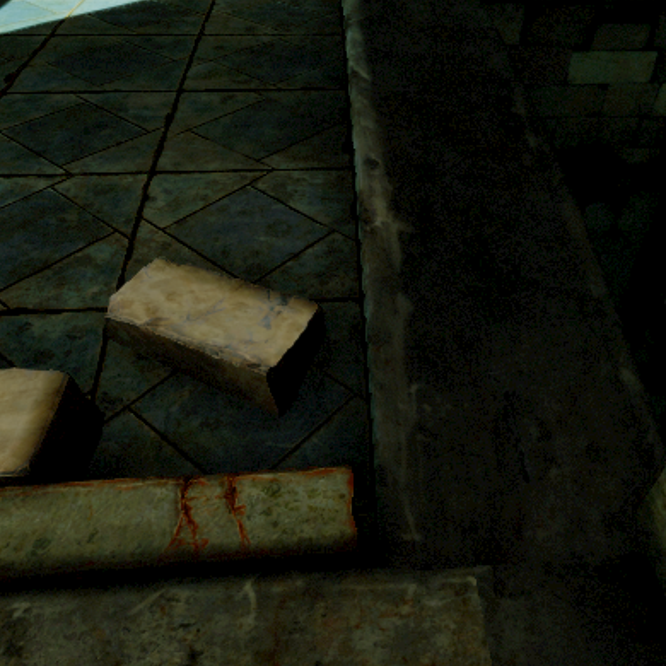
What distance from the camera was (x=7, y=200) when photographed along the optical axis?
2478 mm

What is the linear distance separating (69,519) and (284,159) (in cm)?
178

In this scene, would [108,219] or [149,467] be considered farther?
[108,219]

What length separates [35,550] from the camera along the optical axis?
1365mm

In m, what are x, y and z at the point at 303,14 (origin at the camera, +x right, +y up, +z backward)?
(-0.19, 2.21, -3.81)

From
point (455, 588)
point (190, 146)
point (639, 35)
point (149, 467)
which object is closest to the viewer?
point (455, 588)

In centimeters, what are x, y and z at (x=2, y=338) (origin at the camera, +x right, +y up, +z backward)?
(-114, -2, -205)

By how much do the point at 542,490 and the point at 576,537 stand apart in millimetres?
131

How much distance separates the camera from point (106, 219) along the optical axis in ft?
7.81

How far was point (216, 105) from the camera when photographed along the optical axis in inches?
116

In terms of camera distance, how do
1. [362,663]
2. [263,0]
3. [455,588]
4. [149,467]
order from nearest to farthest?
[362,663] → [455,588] → [149,467] → [263,0]

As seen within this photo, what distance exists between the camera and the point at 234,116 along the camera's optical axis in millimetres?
2868

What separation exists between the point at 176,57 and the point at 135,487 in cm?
281

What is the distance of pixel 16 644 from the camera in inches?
48.8

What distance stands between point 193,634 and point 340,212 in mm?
1660

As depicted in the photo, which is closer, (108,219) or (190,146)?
(108,219)

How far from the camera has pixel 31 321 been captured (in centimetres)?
208

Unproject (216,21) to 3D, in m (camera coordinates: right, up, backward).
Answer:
(-0.76, 2.08, -3.74)

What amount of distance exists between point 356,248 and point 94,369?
41.3 inches

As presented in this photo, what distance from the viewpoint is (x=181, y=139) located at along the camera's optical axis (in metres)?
2.74

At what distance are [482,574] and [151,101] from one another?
9.23 ft

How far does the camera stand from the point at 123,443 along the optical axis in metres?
1.81

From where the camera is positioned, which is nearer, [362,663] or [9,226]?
[362,663]
